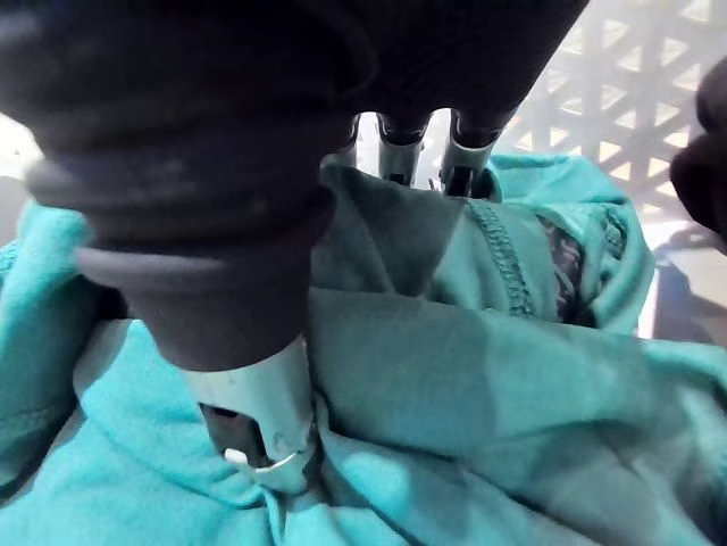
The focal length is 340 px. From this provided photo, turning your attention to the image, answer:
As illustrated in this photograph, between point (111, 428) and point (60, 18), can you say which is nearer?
point (60, 18)

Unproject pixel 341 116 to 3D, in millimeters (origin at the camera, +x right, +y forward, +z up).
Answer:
(-2, 47, 23)

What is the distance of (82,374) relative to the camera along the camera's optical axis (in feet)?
0.30

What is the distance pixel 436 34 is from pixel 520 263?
84mm

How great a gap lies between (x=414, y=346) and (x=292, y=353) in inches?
1.22

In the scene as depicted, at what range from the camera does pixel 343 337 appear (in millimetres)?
85

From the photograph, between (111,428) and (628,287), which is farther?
(628,287)

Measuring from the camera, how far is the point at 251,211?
49mm

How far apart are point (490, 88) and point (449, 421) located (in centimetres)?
7.2

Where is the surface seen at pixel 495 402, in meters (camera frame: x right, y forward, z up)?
(0.033, 0.081, -0.027)

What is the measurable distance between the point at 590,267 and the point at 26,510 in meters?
0.17

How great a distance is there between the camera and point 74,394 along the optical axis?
3.76 inches

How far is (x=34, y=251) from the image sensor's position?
0.07 m

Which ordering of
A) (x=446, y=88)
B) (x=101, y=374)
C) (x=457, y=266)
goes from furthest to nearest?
(x=457, y=266) → (x=101, y=374) → (x=446, y=88)

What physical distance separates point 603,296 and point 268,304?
0.11 m

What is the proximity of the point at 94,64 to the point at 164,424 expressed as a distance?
76mm

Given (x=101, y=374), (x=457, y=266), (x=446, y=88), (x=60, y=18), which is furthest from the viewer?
(x=457, y=266)

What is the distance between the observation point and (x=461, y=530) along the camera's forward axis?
73 mm

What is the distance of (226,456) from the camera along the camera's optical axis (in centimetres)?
7.5

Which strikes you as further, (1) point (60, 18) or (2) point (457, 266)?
(2) point (457, 266)

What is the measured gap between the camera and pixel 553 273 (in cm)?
11.1

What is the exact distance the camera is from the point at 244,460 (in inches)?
2.98

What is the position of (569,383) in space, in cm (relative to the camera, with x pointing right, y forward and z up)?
(5.2, 8.3, -2.4)
